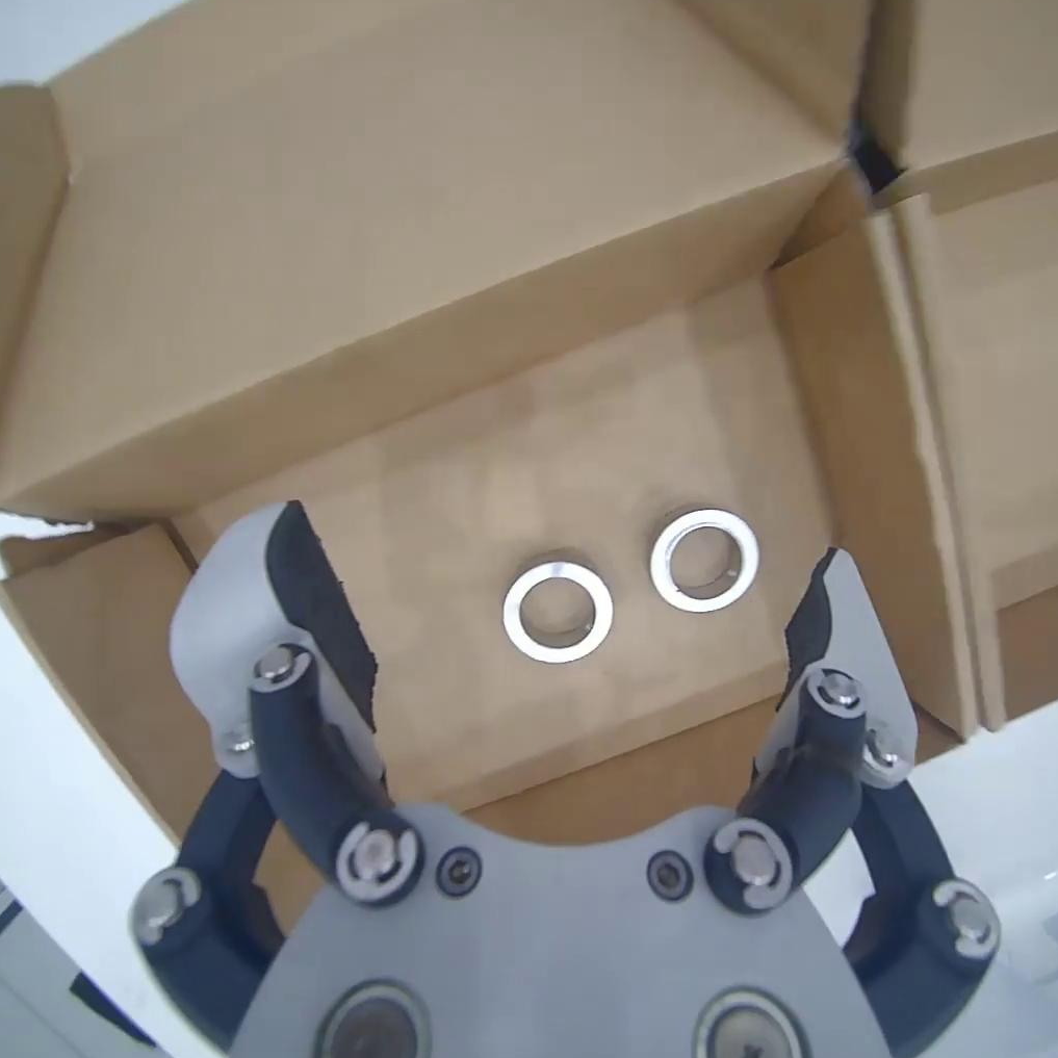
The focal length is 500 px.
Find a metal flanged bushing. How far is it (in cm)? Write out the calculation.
Position in the image: (727, 589)
Opposite edges: (650, 560), (758, 560)
Size in pixels = 758 - 650 = 108 px
Physical size ≈ 5.1 cm
Distance from the camera = focal length * physical size / size in pixels = 500 * 5.1 / 108 = 23.6 cm
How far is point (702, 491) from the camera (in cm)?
23.1
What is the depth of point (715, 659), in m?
0.253
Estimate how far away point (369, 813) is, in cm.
6.0
